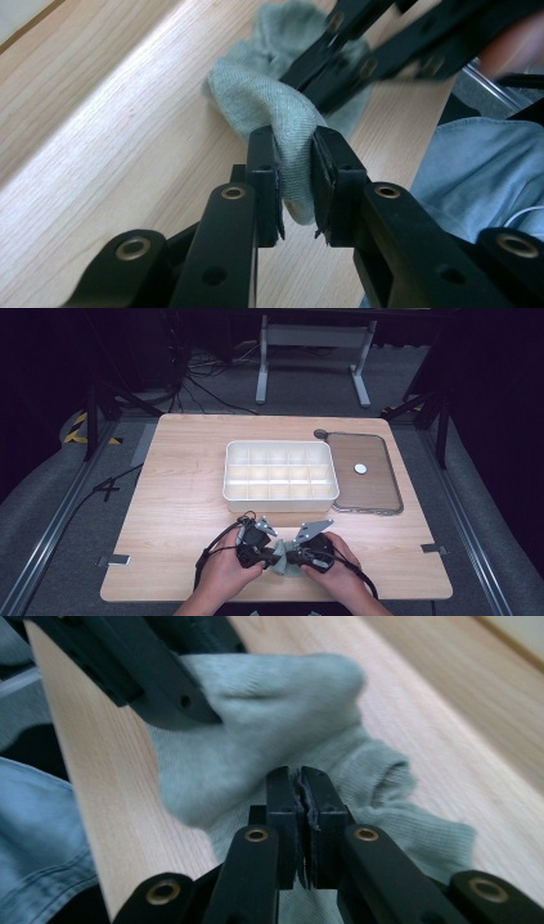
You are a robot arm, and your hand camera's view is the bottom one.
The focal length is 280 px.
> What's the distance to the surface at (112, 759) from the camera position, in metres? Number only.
0.140
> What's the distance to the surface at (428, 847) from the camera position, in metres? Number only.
0.091
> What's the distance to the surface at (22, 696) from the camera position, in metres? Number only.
0.904
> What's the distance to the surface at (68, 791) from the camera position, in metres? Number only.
0.245
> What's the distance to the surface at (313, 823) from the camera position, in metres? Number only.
0.065
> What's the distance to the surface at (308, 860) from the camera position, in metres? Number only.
0.071
